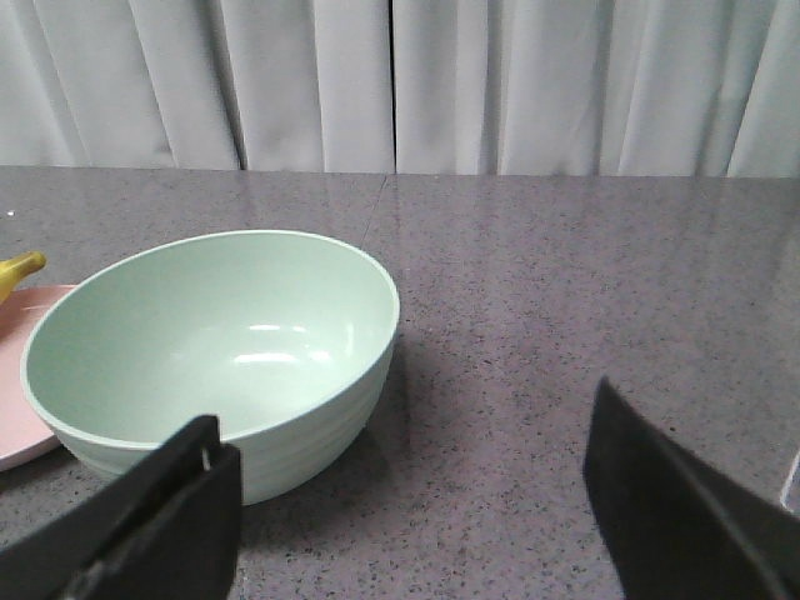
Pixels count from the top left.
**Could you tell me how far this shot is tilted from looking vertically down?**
approximately 57 deg

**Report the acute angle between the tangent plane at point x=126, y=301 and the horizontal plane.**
approximately 72 deg

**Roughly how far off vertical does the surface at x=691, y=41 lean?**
approximately 3 deg

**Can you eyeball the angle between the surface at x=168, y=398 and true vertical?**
approximately 57 deg

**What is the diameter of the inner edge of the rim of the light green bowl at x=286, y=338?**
approximately 0.190 m

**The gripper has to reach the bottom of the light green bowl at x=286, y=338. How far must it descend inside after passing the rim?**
approximately 0.087 m

